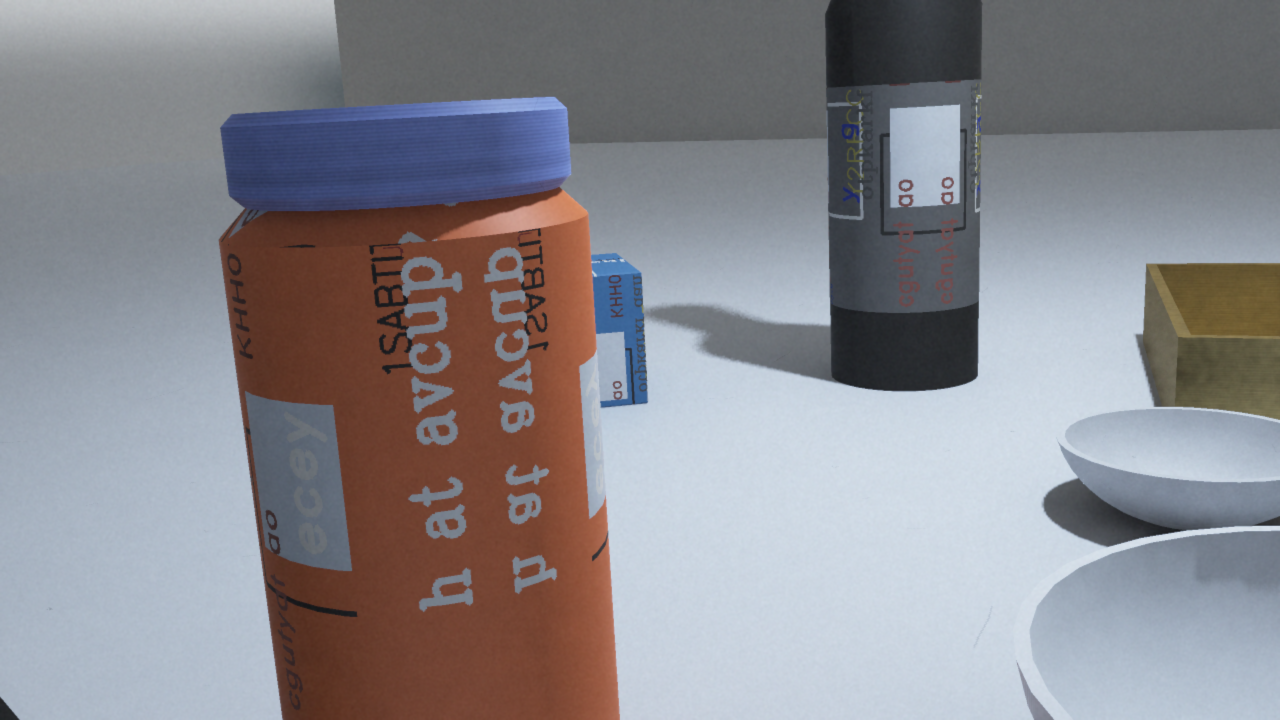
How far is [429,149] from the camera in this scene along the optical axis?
0.564 ft

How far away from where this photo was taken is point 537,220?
0.183m

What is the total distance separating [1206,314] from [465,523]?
0.574 metres

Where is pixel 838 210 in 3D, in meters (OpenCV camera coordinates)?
(0.100, -0.075, 0.584)

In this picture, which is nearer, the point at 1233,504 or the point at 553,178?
the point at 553,178

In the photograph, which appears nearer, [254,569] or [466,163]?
[466,163]

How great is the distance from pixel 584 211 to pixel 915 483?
0.922ft

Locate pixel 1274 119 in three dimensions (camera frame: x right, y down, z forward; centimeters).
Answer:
(150.2, -56.9, 274.5)

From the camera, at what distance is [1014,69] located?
3149 mm

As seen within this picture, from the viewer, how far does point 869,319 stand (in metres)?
0.579

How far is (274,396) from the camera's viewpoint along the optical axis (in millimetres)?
182

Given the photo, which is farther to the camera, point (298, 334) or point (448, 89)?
point (448, 89)

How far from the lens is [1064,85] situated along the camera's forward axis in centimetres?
306.5

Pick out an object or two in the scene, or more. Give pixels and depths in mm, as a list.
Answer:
- jar (422, 410): 177 mm

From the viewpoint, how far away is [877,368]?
0.583 m

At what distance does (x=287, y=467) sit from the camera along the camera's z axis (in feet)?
0.605

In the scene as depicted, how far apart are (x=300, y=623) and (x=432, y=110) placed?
0.086 meters

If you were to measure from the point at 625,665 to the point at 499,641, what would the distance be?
133mm
